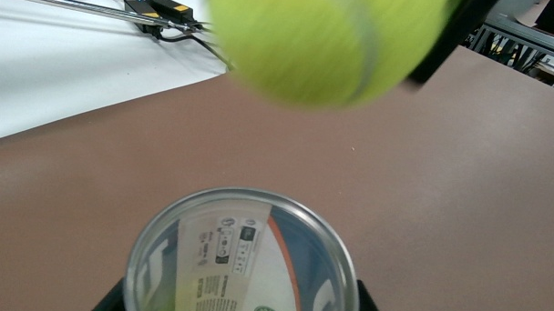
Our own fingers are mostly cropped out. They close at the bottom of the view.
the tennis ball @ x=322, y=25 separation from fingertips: 5 inches.
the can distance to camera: 7 inches.
